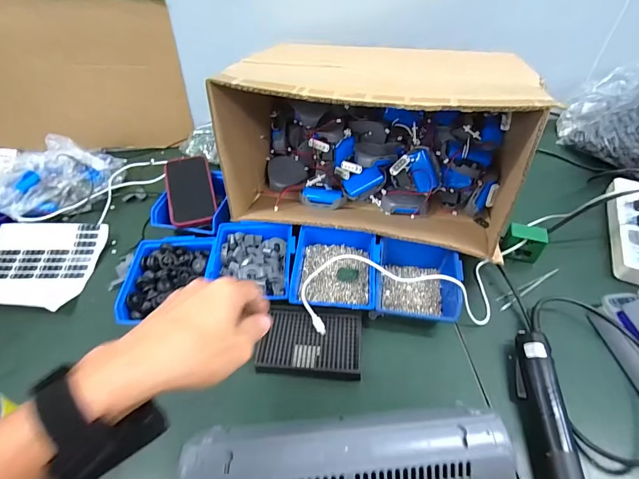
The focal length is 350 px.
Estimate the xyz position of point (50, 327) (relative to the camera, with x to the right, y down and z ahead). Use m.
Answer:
(-0.400, 0.131, 0.520)

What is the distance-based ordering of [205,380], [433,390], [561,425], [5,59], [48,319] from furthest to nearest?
[5,59]
[48,319]
[433,390]
[561,425]
[205,380]

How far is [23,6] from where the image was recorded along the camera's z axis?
0.63 m

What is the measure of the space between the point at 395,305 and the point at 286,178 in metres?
0.32

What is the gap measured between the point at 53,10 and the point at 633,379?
1087 mm

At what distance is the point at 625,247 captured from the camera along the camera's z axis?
55.1cm

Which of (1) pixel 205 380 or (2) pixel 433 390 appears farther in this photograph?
(2) pixel 433 390

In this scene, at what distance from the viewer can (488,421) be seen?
339mm

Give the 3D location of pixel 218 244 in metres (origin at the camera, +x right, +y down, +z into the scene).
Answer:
(-0.153, 0.008, 0.529)

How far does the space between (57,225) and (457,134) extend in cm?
76.8

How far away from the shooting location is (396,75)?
515 millimetres

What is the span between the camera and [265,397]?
440mm

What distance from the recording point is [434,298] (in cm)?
51.4

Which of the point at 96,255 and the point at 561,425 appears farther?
the point at 96,255

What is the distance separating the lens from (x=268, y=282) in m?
0.53

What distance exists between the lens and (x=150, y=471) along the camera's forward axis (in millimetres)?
383

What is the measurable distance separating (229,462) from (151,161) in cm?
64.6

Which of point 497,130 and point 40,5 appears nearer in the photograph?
point 497,130

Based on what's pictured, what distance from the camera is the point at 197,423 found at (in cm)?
41.2

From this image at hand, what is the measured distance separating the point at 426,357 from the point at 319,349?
5.68 inches

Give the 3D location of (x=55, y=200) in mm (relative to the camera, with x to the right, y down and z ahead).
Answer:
(-503, -74, 667)

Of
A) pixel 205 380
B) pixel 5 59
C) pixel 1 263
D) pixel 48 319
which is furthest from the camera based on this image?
pixel 5 59

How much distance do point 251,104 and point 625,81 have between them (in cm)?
84.7
